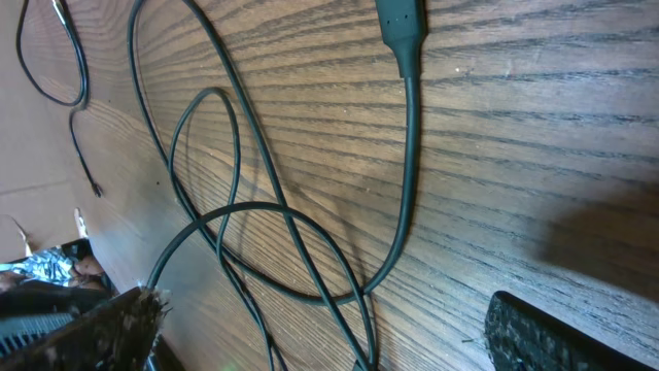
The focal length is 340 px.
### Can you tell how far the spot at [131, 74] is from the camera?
11.8 in

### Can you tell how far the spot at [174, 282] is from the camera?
15.1 in

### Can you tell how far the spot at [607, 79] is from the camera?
3.2 in

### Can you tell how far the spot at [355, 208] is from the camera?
6.0 in

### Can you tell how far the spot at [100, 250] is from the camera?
28.0 in

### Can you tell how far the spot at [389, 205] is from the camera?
5.4 in

